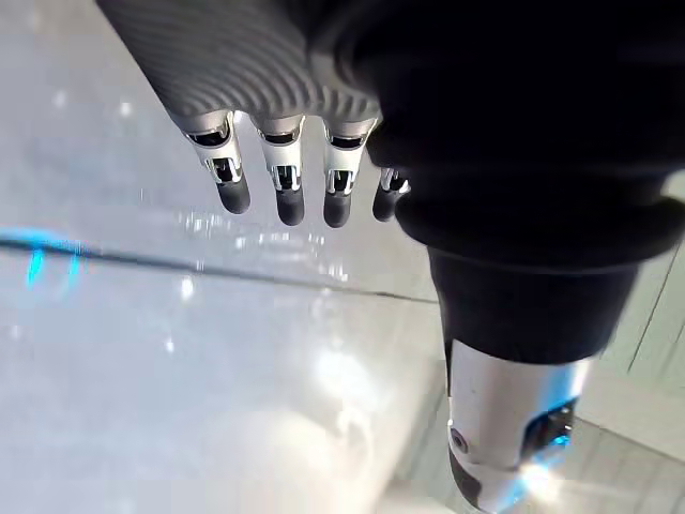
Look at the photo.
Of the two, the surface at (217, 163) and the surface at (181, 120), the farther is the surface at (217, 163).
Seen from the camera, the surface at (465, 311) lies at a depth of 7 cm.
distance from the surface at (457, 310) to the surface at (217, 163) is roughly 13 cm
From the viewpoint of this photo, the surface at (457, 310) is 7 cm away.
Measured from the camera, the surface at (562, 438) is 8 cm away.
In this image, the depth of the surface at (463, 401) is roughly 8 cm.
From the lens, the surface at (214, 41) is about 7 cm away.
